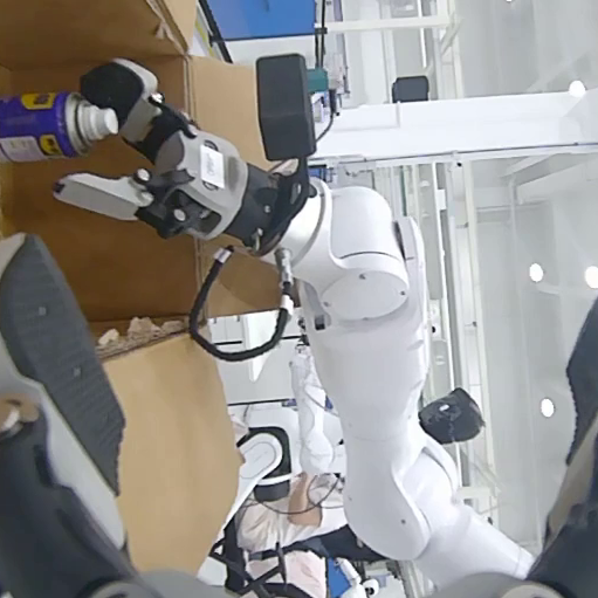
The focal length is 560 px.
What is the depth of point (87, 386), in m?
0.101
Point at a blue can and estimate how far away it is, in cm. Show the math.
Position in the image: (32, 129)
Opposite edges: (54, 93), (58, 158)
Span in pixels = √((58 − 54)² + (158 − 93)²) = 65 px
Real span ≈ 4.4 cm
Distance from the camera = focal length × real span ÷ span in pixels = 560 × 4.4 ÷ 65 = 37.9 cm
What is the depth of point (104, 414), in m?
0.103
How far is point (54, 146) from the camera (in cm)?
38.4
